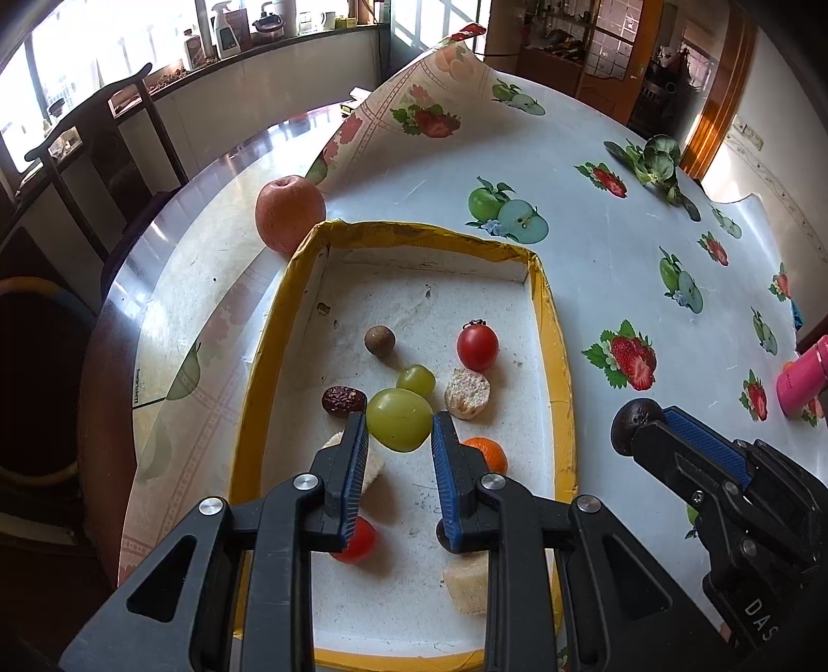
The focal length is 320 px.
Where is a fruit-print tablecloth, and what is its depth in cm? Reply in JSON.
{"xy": [414, 114], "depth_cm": 34.9}
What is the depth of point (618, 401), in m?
0.22
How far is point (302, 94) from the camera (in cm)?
105.0
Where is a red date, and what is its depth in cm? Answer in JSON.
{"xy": [343, 401], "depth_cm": 19.7}
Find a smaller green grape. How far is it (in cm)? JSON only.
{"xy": [415, 379], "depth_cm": 20.3}
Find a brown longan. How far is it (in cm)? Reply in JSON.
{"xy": [379, 340], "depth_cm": 21.8}
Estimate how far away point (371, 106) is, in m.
0.31
